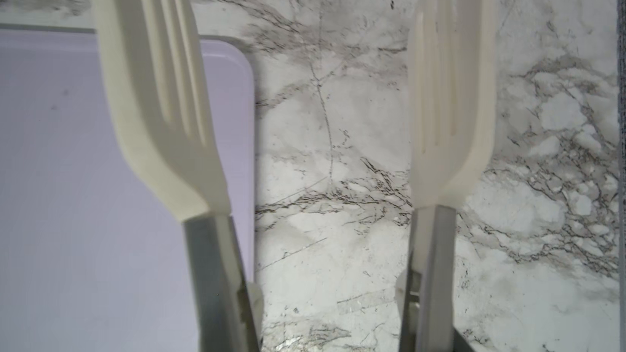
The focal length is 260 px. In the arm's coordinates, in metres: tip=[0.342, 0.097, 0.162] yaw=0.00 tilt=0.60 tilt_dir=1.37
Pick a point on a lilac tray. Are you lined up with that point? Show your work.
Lilac tray: pixel (92, 330)
Spot straight below the gripper: (318, 249)
Gap right in the image ≈ -0.182 m
Gap up in the image ≈ -0.054 m
Image right, in the arm's axes = (cos(yaw), sin(yaw)) = (cos(0.00), sin(0.00)) = (1.000, 0.000)
Image up, in the arm's axes = (-sin(yaw), cos(yaw)) = (0.000, 1.000)
Move = gap right * image right + gap up * image up = -0.182 * (1.000, 0.000) + (-0.054) * (0.000, 1.000) = (-0.182, -0.054) m
Target = tip + move = (0.342, 0.097) + (-0.182, -0.054) = (0.160, 0.043) m
Length of the move = sqrt((-0.182)^2 + (-0.054)^2) = 0.190 m
Lined up (within 0.02 m)? 0.190 >= 0.02, so no
